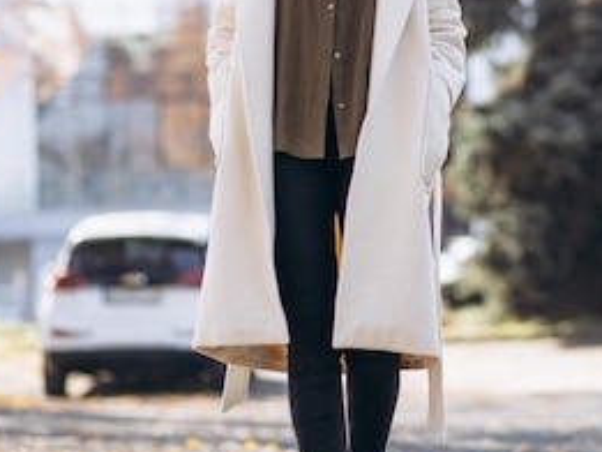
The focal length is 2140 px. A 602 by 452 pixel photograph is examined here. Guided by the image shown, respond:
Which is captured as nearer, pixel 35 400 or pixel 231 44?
pixel 231 44

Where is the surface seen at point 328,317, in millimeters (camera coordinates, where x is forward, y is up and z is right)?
(5853, -249, 76)

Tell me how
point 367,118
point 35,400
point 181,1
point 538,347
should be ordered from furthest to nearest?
1. point 181,1
2. point 538,347
3. point 35,400
4. point 367,118

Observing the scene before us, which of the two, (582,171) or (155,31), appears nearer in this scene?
(582,171)

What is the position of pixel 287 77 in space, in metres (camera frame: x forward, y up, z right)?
(5.81, 0.40, -0.04)

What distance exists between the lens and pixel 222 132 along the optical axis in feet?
19.2

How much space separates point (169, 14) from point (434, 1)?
55808 mm

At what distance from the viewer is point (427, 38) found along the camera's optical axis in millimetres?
5832

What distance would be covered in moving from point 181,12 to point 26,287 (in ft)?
38.7

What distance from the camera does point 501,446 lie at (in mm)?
12463

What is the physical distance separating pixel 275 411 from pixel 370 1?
11.3m

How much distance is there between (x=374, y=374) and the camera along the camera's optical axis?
590 cm

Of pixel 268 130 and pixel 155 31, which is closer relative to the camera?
pixel 268 130

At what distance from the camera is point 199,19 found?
5593 cm

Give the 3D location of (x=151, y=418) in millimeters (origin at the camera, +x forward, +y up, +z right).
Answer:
(15727, -1404, -1092)

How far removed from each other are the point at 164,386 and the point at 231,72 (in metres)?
15.2

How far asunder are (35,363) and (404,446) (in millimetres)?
15890

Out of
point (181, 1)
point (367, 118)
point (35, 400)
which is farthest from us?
point (181, 1)

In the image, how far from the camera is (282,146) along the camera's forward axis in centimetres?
579

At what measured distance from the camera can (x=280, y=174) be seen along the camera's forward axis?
582cm

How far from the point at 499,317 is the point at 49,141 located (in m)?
34.9

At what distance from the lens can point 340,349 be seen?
585cm

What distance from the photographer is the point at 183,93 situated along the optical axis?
58702 mm
